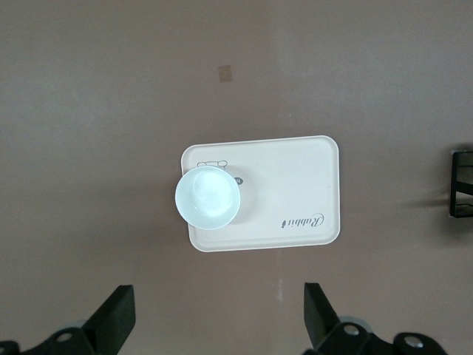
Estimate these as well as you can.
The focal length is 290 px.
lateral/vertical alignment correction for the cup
The move is 50 mm to the left and 6 mm up.
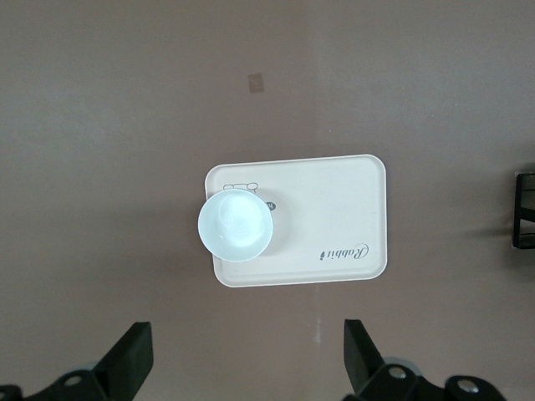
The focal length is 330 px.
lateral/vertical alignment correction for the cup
The move is 49 mm to the left and 5 mm up.
